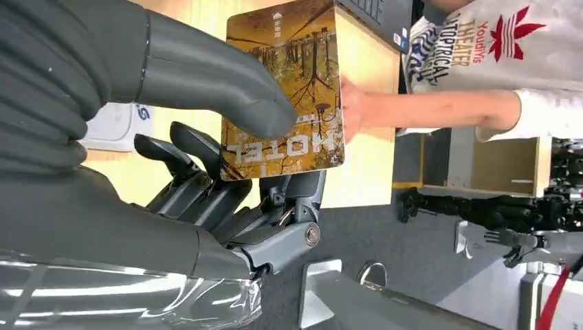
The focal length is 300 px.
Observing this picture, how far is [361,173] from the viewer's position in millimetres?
512

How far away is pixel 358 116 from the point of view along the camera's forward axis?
41.7 cm

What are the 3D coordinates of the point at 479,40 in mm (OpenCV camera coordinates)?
(467, -317, 734)

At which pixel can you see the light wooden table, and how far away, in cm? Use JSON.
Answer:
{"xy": [368, 168], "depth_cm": 52.6}

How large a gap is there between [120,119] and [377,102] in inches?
13.11

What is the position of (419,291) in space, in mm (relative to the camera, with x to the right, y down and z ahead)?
(1151, 1123, 2664)

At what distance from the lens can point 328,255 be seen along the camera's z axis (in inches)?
64.72

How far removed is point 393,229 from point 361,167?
1.874m

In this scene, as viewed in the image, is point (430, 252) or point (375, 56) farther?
point (430, 252)

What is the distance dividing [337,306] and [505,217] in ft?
3.467

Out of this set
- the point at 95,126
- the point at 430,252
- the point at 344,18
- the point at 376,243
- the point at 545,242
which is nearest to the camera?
the point at 95,126

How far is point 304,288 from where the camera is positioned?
1.481 m

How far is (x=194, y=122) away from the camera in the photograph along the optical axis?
0.283m

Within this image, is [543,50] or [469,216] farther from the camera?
[469,216]

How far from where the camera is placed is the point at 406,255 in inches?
94.88

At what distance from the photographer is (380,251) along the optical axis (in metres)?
2.085

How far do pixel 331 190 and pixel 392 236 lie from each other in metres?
1.943

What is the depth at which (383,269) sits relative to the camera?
83.33 inches

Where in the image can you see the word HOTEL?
[283,147]
